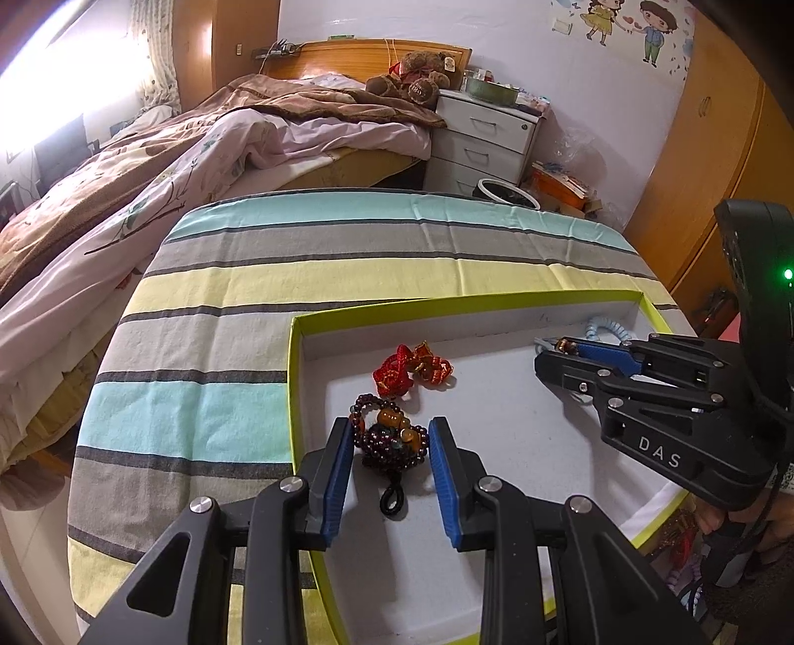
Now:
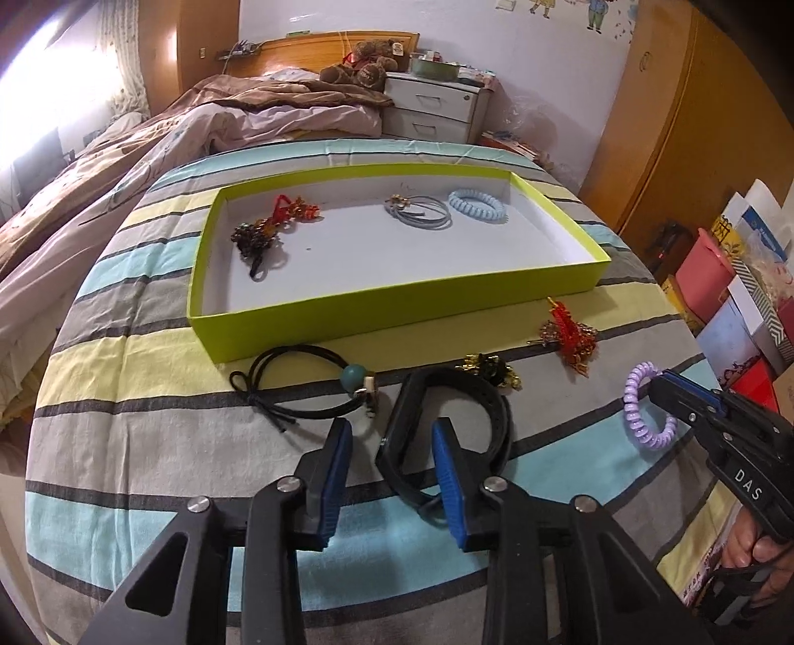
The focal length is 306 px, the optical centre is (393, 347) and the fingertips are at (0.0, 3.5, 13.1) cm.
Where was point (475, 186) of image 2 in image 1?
[604, 311]
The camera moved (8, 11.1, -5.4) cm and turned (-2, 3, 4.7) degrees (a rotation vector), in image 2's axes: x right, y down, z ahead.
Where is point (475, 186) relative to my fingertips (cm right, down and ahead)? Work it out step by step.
Match in image 1: (604, 311)
Lens distortion: too large to triangulate
Depth by eye ~ 26.7 cm
Right of the camera ~ 8.1 cm
Down from the camera ~ -16.0 cm
Offset = (right, down, depth) - fingertips = (8.1, -16.0, 26.7) - (0.0, 3.5, 13.1) = (8.1, -19.5, 13.6) cm
Between the fingers? no
